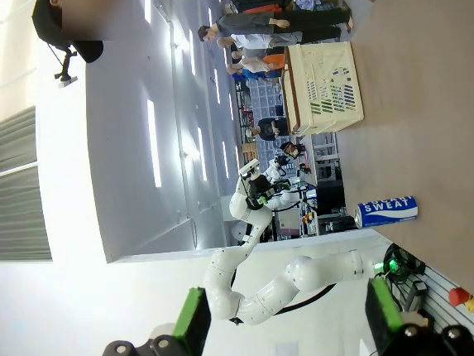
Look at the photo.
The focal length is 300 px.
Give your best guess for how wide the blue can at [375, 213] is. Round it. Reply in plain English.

About 2 inches.

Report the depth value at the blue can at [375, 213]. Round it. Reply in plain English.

Roughly 22 inches.

